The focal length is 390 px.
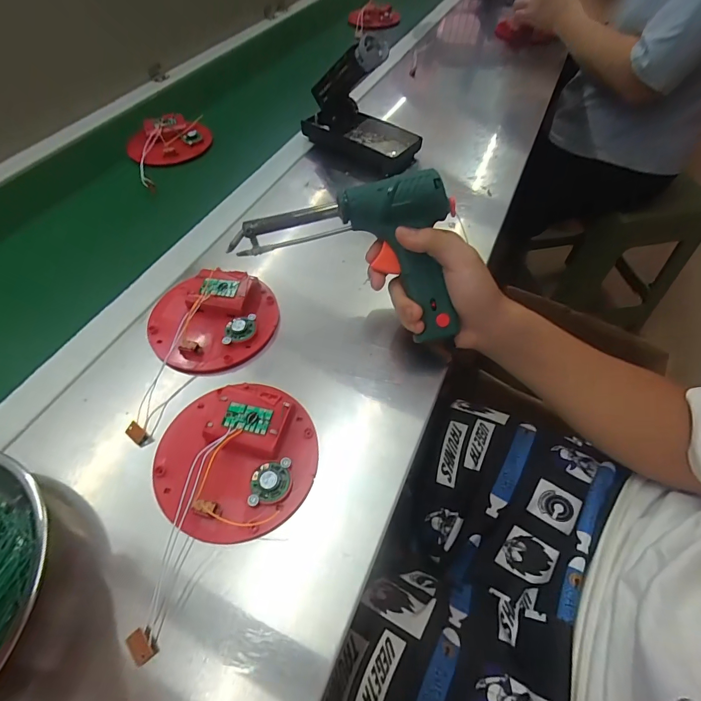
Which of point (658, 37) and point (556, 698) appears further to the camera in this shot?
point (658, 37)

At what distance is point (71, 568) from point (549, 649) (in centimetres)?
38.3

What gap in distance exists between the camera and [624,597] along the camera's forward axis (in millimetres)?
304

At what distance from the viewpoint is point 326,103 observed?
1.946 feet

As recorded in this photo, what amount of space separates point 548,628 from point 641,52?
2.834 ft

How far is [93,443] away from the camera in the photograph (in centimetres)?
31.6

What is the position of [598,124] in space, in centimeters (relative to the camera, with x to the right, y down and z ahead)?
(52.9, -48.2, 83.2)

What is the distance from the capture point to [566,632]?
31.4cm

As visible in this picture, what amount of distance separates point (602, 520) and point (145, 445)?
419 millimetres

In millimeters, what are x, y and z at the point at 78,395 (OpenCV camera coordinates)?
(-238, 39, 342)

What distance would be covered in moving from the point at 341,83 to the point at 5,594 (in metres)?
0.633

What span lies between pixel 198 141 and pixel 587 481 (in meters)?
0.690

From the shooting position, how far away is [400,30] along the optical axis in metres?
0.817

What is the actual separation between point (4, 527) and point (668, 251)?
1.563 m

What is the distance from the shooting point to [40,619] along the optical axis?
282 mm

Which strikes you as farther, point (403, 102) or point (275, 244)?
point (403, 102)

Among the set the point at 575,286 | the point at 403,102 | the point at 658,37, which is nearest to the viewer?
the point at 658,37

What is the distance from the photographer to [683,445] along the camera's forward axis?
366 mm

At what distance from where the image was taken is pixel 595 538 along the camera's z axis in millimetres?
356

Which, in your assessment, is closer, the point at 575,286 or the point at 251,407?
the point at 251,407

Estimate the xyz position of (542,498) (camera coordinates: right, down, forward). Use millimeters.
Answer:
(198, 152, 402)

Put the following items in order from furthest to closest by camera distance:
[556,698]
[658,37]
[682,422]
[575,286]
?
[575,286]
[658,37]
[682,422]
[556,698]

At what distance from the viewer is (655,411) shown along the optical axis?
36.7 cm
